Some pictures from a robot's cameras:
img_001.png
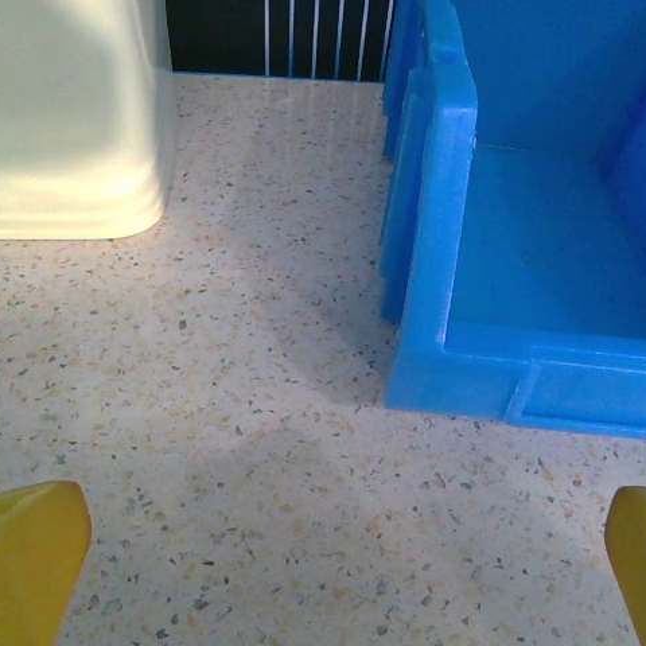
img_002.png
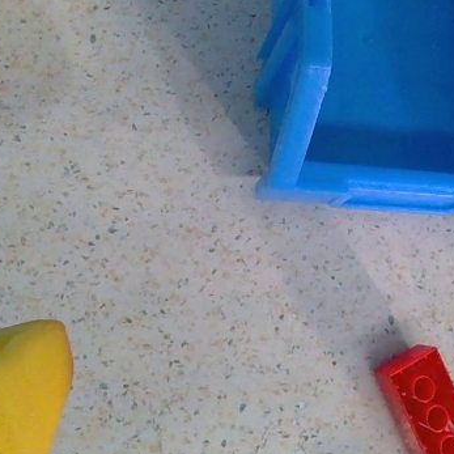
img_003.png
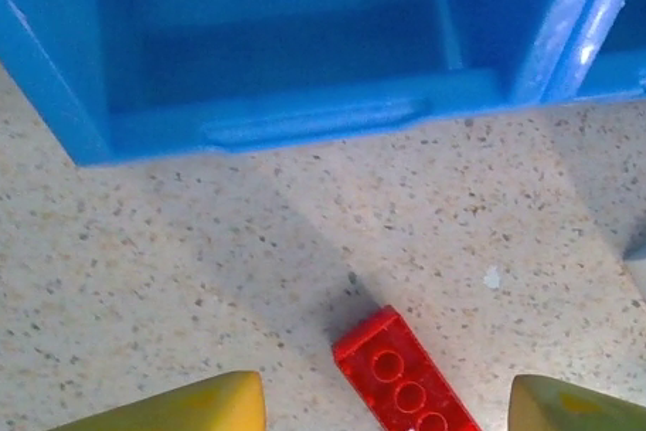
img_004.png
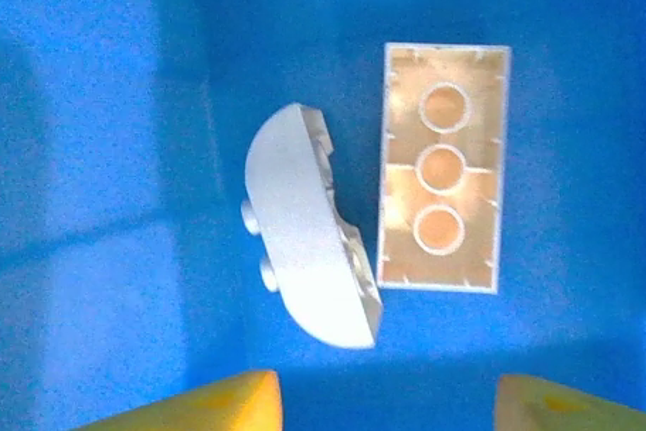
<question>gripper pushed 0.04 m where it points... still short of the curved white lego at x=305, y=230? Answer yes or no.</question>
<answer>yes</answer>
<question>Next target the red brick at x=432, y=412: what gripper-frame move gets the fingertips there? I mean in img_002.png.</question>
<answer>Estimate: 0.079 m to the right, 0.162 m down and 0.109 m forward.</answer>
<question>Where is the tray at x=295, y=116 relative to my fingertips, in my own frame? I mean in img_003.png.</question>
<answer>0.030 m to the left, 0.016 m up and 0.103 m forward from the fingertips.</answer>
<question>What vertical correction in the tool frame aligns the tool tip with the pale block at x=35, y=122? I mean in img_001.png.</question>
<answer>0.050 m up in the wrist view.</answer>
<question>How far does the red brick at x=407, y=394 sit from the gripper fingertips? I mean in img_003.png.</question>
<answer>That's about 0.135 m.</answer>
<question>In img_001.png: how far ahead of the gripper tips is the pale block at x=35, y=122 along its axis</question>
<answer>About 0.150 m.</answer>
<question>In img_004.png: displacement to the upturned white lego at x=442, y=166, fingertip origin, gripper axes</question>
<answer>Approximately 0.014 m to the right, 0.015 m up and 0.065 m forward.</answer>
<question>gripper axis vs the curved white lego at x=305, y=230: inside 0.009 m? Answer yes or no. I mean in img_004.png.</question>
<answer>no</answer>
